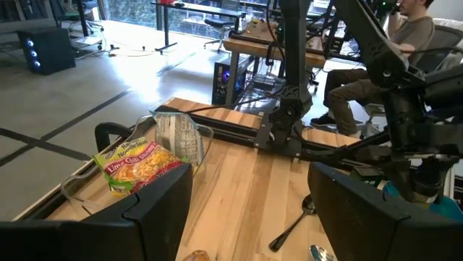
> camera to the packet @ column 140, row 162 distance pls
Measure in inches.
Depth: 16.3 inches.
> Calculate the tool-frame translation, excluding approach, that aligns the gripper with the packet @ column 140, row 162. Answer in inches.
To line the gripper up with the packet @ column 140, row 162 in its own frame, it should move 6.9 inches left and 5.3 inches down.
